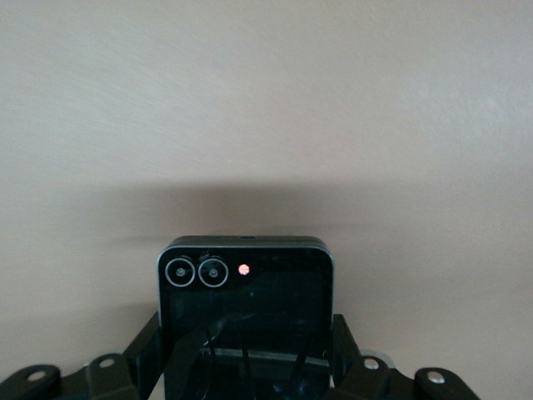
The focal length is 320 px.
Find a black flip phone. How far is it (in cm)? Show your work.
Position in the image: (245, 300)
Opposite edges: (160, 317), (331, 317)
Apparent size = 331 - 160 = 171 px
True size ~ 7.1 cm
Depth = focal length * true size / apparent size = 320 * 7.1 / 171 = 13.3 cm
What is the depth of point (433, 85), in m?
0.20
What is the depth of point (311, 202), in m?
0.19
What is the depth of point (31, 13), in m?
0.15
